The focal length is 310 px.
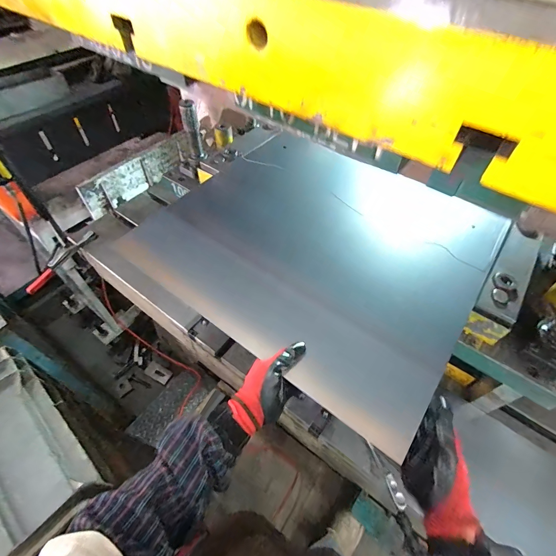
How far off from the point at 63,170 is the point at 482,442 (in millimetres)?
1764

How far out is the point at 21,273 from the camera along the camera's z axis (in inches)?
68.66

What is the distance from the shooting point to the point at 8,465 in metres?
0.388

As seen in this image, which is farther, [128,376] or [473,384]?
[128,376]

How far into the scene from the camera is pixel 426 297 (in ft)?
2.910

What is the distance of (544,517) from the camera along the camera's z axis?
0.747m

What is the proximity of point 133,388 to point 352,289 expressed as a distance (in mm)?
1382

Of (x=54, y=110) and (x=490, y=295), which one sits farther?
(x=54, y=110)

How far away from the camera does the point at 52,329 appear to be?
176.9 centimetres

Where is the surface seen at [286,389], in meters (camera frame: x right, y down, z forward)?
(0.013, 0.172, 0.484)

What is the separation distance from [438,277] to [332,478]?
0.834m

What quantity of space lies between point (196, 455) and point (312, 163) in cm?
77.2

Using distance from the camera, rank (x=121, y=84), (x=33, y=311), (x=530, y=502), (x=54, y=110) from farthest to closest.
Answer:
1. (x=33, y=311)
2. (x=121, y=84)
3. (x=54, y=110)
4. (x=530, y=502)

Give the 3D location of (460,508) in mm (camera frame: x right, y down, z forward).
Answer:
(214, 270, 367)

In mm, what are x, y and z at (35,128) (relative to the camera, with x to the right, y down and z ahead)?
(-799, -494, 1033)

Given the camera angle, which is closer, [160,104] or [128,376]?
[160,104]

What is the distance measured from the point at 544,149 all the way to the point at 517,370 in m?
0.494

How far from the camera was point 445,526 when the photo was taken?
1.198 ft

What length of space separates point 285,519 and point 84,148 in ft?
5.139

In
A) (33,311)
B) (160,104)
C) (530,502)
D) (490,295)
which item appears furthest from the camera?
(33,311)

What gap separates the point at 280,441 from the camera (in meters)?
1.262

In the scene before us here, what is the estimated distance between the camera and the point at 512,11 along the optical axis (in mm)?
261

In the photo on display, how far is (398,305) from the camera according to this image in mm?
935
